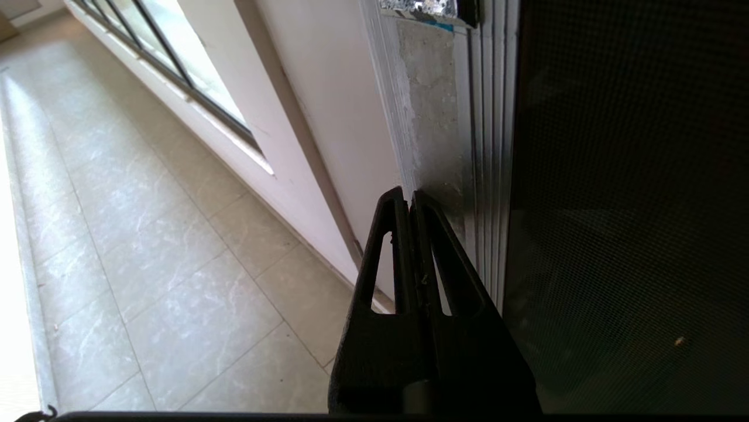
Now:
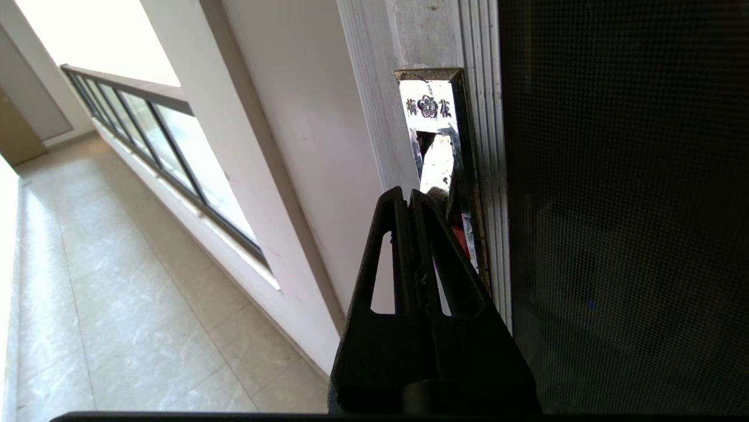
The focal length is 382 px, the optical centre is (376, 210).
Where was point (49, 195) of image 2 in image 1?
[29, 81]
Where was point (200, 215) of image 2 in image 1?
[187, 100]
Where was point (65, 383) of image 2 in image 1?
[77, 265]
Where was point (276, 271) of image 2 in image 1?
[268, 153]
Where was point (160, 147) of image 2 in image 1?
[137, 25]
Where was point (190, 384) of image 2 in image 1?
[195, 267]
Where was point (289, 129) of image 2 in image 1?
out of view
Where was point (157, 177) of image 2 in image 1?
[137, 58]
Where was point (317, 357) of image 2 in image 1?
[315, 242]
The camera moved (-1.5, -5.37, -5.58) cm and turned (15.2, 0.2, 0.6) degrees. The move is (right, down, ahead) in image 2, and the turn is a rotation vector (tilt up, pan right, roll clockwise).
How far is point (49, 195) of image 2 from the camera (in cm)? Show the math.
In image 1: (29, 81)
Lens distortion: small
Without the rotation = (29, 81) rotated by (-15.2, -0.2, -0.6) degrees = (43, 190)
Disparity in x = 43 − 49 = -6 px, too small to triangulate
Estimated depth ≈ 446.2 cm
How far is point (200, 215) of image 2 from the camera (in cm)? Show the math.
In image 1: (187, 100)
Lens distortion: small
Without the rotation = (187, 100) rotated by (-15.2, -0.2, -0.6) degrees = (192, 206)
Disparity in y = 206 − 215 = -9 px, too small to triangulate
Estimated depth ≈ 208.4 cm
